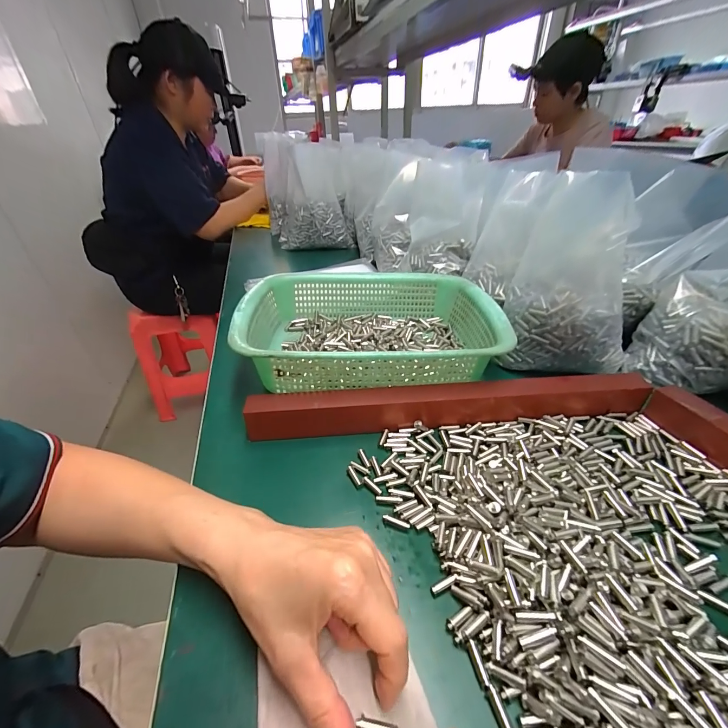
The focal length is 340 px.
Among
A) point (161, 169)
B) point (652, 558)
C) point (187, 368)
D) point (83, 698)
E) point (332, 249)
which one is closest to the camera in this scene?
point (652, 558)

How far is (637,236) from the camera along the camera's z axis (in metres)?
0.436

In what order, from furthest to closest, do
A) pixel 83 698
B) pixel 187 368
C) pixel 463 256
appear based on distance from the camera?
pixel 187 368 > pixel 463 256 > pixel 83 698

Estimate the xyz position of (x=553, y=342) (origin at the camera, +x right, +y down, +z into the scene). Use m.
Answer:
(0.208, -0.024, 0.375)

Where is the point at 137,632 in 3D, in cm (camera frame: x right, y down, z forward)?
(-24.5, 29.1, 36.8)

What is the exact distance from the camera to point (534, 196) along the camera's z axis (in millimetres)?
381

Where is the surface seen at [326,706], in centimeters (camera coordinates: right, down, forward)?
(-1.8, 16.0, 16.0)

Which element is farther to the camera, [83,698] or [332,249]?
[332,249]

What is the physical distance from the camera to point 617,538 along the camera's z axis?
0.793 feet

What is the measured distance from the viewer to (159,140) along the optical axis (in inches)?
35.42

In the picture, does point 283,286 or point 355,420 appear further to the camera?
point 283,286

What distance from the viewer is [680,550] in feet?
0.782

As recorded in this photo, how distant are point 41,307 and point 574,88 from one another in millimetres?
1930

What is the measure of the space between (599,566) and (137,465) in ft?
1.106

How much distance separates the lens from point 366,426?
0.334m

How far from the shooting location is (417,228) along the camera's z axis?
555 mm

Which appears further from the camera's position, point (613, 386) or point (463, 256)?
point (463, 256)

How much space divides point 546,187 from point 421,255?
209 millimetres

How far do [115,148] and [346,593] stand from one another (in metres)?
1.243

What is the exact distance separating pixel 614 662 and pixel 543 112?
150.3 cm

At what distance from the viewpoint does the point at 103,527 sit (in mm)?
227

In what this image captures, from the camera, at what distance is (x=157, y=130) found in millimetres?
884

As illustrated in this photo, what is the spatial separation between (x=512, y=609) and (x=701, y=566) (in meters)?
0.142
